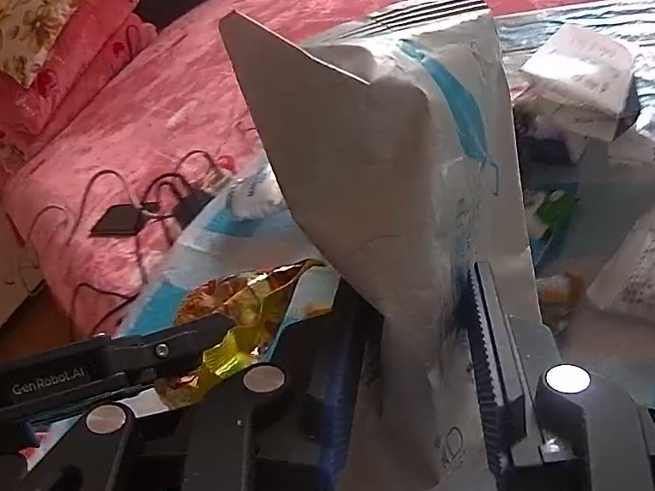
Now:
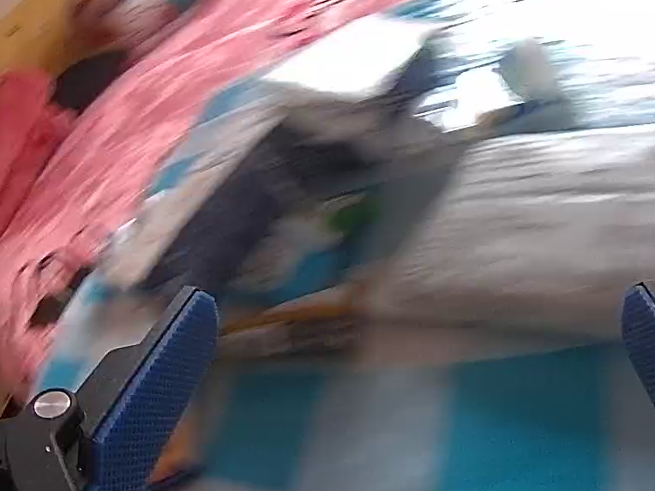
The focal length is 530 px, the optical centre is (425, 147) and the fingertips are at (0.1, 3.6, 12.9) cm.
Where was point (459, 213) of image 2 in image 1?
out of view
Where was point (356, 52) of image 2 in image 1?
[598, 62]
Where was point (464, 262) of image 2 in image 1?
out of view
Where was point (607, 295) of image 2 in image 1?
out of view
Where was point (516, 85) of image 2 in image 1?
out of view
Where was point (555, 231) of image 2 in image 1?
out of view
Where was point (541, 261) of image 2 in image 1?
out of view
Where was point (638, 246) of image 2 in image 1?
out of view
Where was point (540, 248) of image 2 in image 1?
out of view
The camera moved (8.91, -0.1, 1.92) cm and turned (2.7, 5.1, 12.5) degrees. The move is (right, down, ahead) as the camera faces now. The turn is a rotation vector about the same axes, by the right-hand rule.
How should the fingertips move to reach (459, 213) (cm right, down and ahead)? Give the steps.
In image 1: out of view, so can't triangulate
Depth ≈ 20.5 cm
Right of the camera = (x - centre x) * depth / focal length = (459 - 425) * 20.5 / 530 = 1.3 cm
Down from the camera = (y - centre y) * depth / focal length = (213 - 147) * 20.5 / 530 = 2.6 cm
Offset = (right, down, depth) - fingertips = (1.3, 2.6, 20.5) - (0.1, 3.6, 12.9) = (1.2, -1.0, 7.6) cm
Is that point where the fingertips would close? no
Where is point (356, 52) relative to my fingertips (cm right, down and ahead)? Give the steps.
In image 1: (598, 62)
Lens distortion: small
Without the rotation = (598, 62) rotated by (-2.7, -5.1, -12.5) degrees = (527, 60)
Parallax in x = 527 - 356 = 171 px
Pixels from centre = 527 - 425 = 102 px
Depth = (focal length * move right - pixels from centre * move ahead) / parallax = (530 * 8.91 - 102 * 1.92) / 171 = (4722.3 - 195.84) / 171 = 4526.46 / 171 = 26.5 cm
Right of the camera = (x - centre x) * depth / focal length = (356 - 425) * 26.5 / 530 = -3.5 cm
Down from the camera = (y - centre y) * depth / focal length = (52 - 147) * 26.5 / 530 = -4.8 cm
Offset = (right, down, depth) - fingertips = (-3.5, -4.8, 26.5) - (0.1, 3.6, 12.9) = (-3.6, -8.4, 13.6) cm
Is that point where the fingertips would close? no
